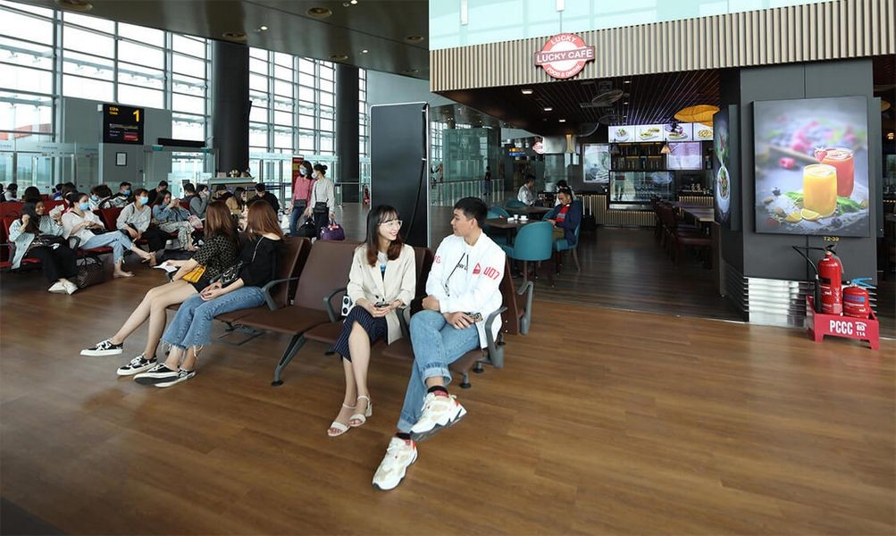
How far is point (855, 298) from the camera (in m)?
4.469
